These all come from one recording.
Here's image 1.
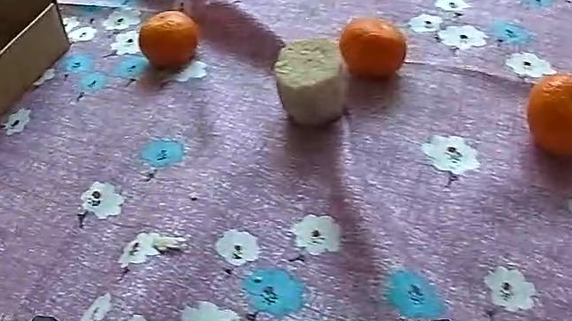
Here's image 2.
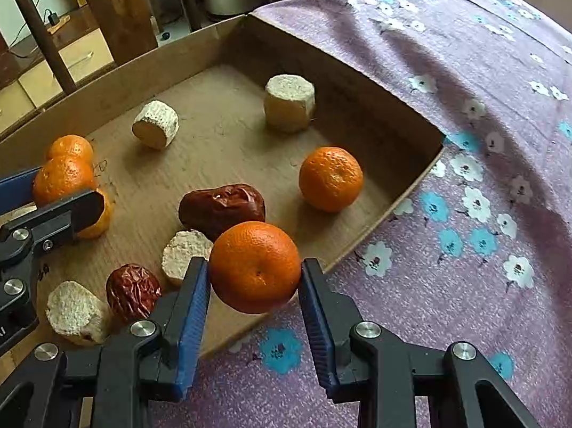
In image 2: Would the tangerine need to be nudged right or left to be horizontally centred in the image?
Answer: Right.
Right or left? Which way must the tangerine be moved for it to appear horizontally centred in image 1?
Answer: Right.
